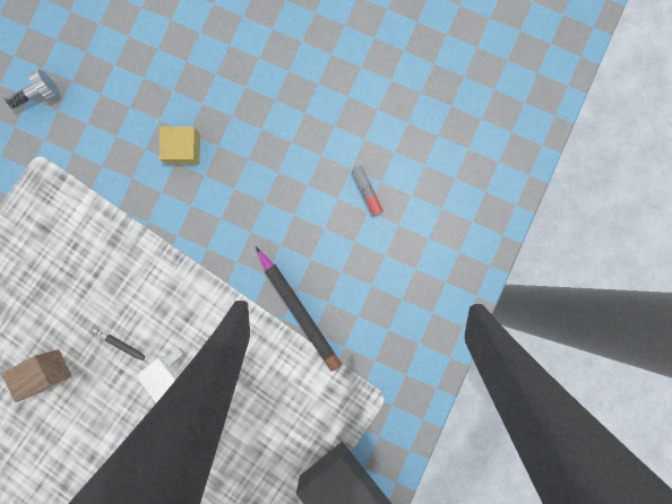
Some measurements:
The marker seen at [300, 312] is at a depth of 35.9cm.
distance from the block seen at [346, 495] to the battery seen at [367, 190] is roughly 24.7cm
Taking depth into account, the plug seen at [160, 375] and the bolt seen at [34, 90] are 26.9cm apart.
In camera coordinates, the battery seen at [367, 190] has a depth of 36.7cm.
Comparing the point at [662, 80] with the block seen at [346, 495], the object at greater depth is the point at [662, 80].
